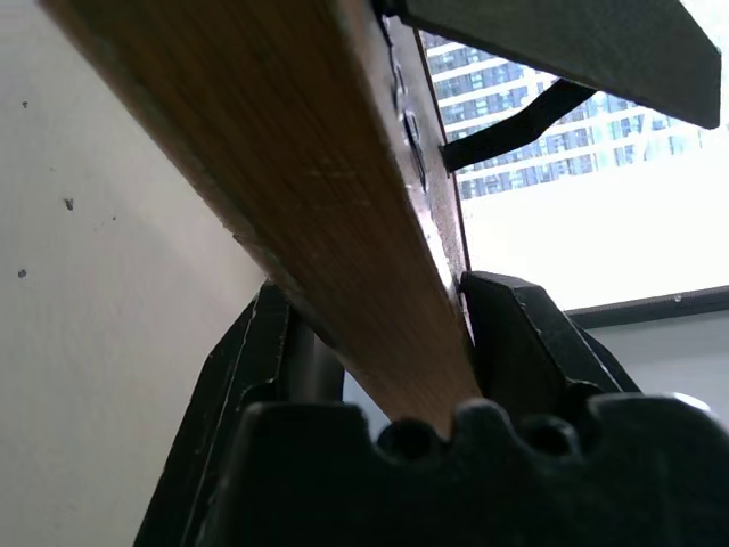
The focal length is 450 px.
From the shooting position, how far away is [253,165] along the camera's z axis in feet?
0.205

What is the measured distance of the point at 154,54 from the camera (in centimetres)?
5.4

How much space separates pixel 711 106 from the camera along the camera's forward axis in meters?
0.103

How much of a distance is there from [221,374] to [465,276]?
5.5cm

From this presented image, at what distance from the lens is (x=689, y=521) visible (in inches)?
1.79

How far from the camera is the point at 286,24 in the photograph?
5.4cm

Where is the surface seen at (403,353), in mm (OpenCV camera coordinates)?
(8, 14, 78)

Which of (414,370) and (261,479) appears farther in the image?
(414,370)

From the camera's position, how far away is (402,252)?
6.4 cm

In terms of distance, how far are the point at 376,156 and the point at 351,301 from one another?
0.070ft

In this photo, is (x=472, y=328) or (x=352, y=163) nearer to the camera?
(x=352, y=163)

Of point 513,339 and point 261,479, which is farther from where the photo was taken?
point 513,339

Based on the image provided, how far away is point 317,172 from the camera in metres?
0.063

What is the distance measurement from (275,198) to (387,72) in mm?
27

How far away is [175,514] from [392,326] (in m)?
0.041

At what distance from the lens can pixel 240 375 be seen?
0.067 m

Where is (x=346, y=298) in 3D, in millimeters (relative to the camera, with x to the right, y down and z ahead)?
(-2, 4, 67)

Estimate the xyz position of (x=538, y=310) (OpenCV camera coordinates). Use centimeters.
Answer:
(3.0, 0.6, 7.5)

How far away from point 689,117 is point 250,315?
0.343ft

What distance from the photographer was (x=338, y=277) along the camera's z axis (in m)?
0.065
